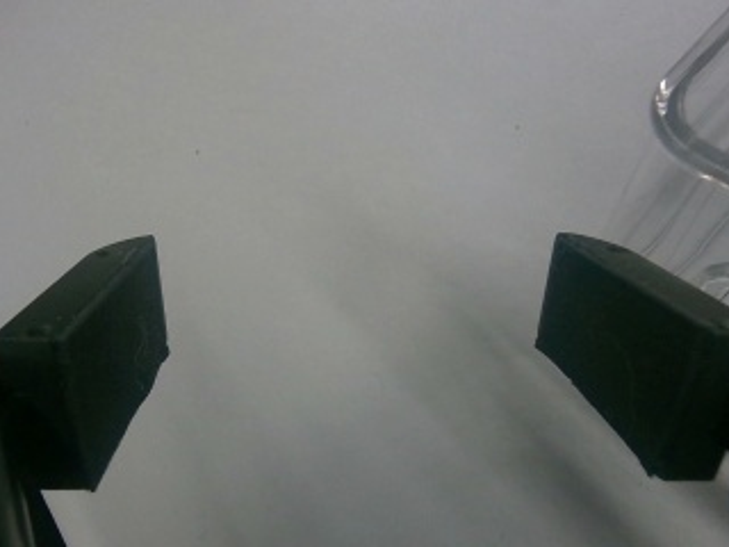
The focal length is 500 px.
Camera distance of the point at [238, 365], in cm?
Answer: Estimated at 14.9 cm.
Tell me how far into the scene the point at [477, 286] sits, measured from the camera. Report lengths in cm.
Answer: Its depth is about 14.2 cm.
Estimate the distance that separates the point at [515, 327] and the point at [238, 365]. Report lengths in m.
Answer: approx 0.081 m
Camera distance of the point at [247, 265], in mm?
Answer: Close to 161 mm.
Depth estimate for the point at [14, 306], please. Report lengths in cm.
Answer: 17.6 cm from the camera.
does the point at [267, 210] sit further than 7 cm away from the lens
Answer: Yes
